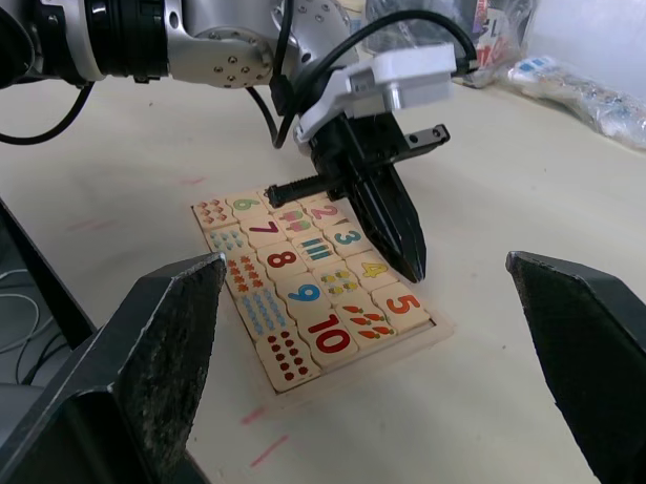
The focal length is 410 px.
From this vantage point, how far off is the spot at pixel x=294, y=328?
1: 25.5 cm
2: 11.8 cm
1: 25.5 cm

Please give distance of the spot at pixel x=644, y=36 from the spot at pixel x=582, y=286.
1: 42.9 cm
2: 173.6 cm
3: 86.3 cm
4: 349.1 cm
3: 86.3 cm

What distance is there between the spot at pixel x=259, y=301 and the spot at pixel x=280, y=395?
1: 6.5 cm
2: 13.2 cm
1: 6.5 cm

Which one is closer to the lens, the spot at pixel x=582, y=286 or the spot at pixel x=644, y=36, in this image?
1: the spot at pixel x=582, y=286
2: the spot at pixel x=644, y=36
1: the spot at pixel x=582, y=286

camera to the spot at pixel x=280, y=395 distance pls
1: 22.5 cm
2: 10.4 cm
1: 22.5 cm

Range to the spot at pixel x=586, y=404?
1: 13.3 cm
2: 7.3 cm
2: 7.3 cm

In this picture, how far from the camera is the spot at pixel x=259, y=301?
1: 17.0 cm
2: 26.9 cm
2: 26.9 cm

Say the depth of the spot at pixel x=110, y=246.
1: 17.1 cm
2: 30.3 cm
2: 30.3 cm

